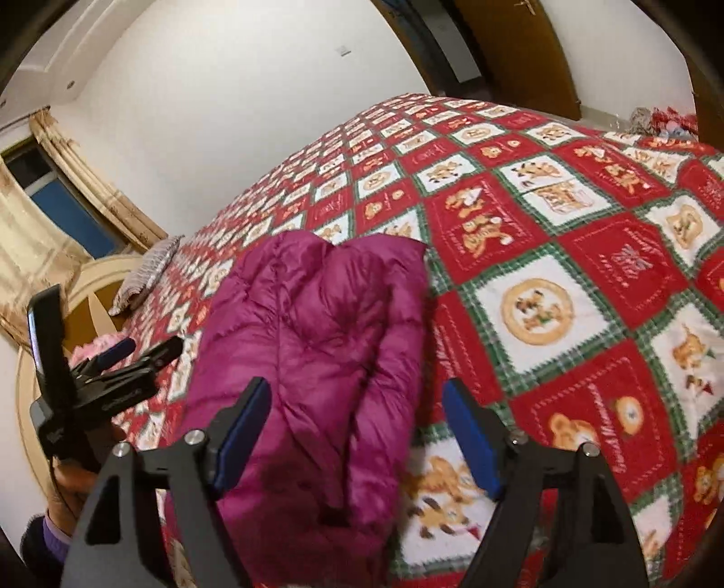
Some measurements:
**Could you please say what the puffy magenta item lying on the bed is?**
A quilted puffer garment

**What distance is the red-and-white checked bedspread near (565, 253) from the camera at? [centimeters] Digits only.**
16

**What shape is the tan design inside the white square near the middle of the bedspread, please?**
Round, like a circle

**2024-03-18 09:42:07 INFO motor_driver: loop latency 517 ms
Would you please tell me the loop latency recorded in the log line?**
The recorded loop latency is 517 ms.

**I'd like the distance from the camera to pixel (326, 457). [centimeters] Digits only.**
13

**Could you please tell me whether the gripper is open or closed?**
The gripper is open.

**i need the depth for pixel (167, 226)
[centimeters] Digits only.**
179

